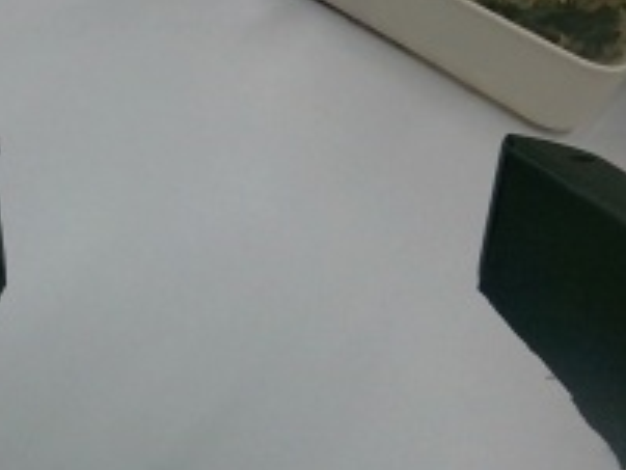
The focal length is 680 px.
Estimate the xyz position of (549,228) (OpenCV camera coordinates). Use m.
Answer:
(0.031, -0.001, 0.097)

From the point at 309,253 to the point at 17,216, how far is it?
0.123 metres

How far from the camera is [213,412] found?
0.231 metres

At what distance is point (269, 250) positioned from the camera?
286 millimetres

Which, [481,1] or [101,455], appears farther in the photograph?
[481,1]

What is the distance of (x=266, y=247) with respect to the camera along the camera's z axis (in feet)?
0.943

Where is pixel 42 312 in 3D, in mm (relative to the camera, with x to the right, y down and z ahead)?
(-99, 29, 236)

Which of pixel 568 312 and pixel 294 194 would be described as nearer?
pixel 568 312

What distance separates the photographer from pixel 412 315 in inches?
11.22

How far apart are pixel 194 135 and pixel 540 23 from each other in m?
0.210

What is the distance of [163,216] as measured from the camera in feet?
0.928

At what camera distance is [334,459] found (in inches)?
9.19

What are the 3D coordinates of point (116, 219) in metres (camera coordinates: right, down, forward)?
(-0.082, -0.006, 0.274)

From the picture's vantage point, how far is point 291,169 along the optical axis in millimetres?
324

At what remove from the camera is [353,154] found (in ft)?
1.130

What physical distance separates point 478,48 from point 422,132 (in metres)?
0.060

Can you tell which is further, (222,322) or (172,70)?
(172,70)

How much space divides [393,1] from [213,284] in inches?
8.71

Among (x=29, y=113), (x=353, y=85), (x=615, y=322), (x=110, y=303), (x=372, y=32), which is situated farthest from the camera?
(x=372, y=32)

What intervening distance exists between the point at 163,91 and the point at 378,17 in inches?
5.85

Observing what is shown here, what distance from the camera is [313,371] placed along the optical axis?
25.3 centimetres

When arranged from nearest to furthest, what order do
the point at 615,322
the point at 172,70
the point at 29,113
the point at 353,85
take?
the point at 615,322 → the point at 29,113 → the point at 172,70 → the point at 353,85

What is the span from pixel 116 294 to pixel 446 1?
24.6 centimetres
